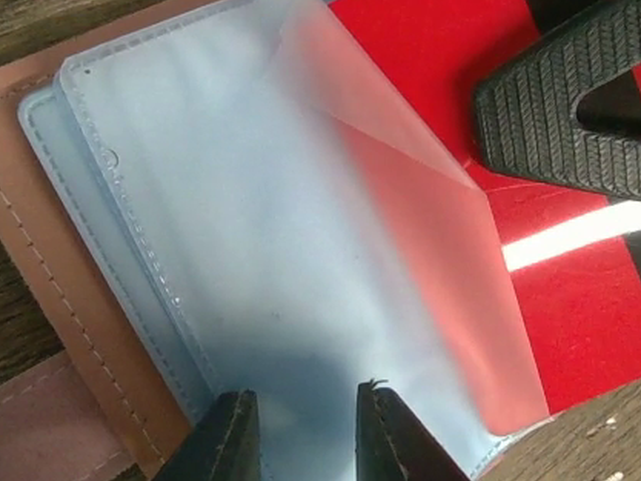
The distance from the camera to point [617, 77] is 9.4cm.
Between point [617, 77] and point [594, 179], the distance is 1.7cm.
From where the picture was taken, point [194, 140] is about 9.2cm away.
